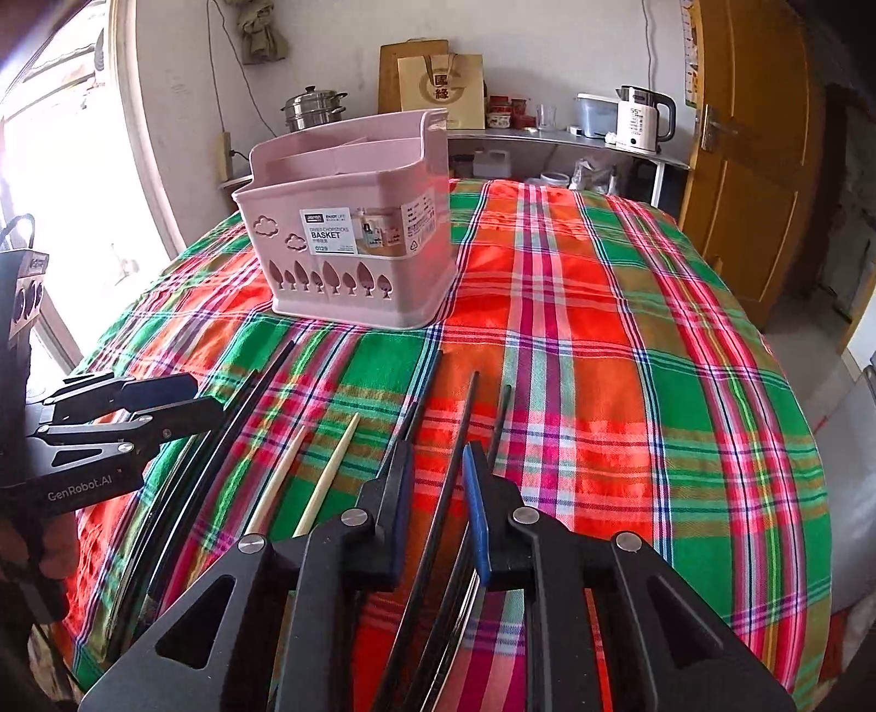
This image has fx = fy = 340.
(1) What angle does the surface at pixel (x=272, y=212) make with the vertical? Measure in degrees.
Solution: 4°.
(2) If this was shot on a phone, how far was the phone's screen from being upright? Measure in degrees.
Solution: 44°.
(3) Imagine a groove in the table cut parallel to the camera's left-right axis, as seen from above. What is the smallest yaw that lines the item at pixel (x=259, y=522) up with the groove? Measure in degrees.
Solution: 76°.
